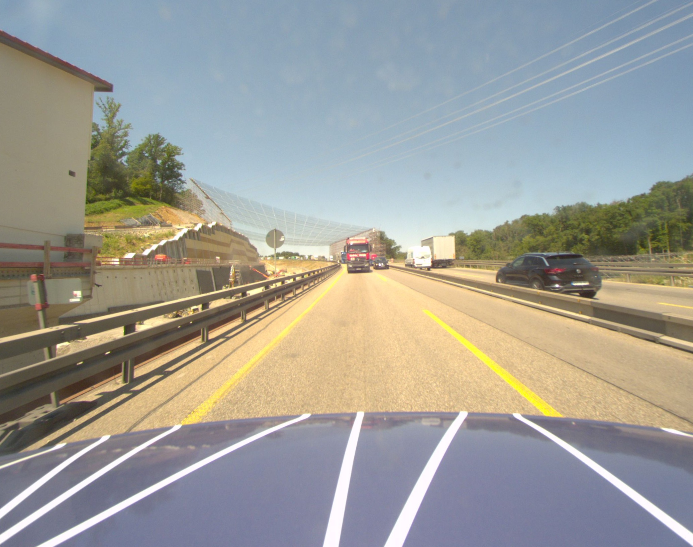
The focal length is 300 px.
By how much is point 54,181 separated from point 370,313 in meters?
11.4

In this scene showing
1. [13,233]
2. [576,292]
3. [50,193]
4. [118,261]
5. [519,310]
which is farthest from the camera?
[118,261]

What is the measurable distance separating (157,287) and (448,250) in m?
48.6

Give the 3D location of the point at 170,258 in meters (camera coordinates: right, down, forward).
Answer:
(-33.30, -2.92, 60.14)

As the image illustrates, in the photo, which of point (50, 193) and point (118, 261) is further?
point (118, 261)

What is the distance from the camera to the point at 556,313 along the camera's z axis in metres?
7.30

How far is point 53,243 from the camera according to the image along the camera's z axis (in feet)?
35.1

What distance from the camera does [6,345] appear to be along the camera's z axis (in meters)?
9.92

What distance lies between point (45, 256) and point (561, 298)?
15296mm

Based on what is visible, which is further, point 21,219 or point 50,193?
point 50,193

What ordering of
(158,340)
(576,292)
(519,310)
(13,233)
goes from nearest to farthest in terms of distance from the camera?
(158,340) → (576,292) → (519,310) → (13,233)

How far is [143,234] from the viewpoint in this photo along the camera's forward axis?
2697 inches

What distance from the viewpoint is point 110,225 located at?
71498 millimetres

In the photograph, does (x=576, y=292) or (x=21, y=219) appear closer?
(x=576, y=292)

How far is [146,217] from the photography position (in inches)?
3206

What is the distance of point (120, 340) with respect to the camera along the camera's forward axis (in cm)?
415

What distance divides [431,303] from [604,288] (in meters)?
4.77

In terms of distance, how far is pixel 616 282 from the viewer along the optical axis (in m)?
7.42

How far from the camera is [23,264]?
985 cm

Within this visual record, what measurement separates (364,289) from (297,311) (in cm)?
687

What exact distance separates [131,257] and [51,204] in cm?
5276

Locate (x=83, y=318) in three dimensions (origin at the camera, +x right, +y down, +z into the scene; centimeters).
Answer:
(-3061, 523, 3771)

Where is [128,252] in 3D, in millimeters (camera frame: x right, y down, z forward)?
(-39725, -3975, 58189)
